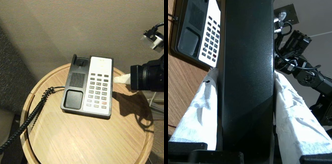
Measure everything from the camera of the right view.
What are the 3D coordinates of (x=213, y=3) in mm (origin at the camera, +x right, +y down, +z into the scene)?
(-101, -218, 439)

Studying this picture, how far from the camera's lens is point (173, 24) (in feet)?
1.17

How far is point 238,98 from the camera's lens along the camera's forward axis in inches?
4.54

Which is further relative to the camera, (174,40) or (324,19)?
(324,19)

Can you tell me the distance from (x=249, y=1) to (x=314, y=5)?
2.327 ft

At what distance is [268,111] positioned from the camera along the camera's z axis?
118mm

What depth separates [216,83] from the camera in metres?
0.12

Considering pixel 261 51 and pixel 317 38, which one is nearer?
pixel 261 51

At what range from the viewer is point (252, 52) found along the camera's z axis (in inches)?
4.68

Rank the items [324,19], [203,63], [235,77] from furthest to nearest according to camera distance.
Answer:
[324,19], [203,63], [235,77]

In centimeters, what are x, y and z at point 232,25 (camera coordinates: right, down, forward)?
(-1.3, -4.2, 12.0)

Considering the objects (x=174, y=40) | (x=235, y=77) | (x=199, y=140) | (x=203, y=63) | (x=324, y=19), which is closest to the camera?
(x=199, y=140)

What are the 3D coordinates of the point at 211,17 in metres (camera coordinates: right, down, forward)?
(-0.104, -0.174, 0.429)

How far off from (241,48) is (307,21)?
837 mm

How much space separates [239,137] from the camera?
0.379 ft

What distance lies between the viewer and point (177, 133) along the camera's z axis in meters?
0.08

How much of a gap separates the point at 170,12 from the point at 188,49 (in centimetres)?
9.7

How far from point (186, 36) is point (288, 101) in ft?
1.06

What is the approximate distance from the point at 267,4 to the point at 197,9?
31.0cm

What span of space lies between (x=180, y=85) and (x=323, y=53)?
0.84 meters

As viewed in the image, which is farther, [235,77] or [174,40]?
[174,40]

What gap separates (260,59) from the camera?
0.12 metres

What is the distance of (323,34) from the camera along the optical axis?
0.98 metres
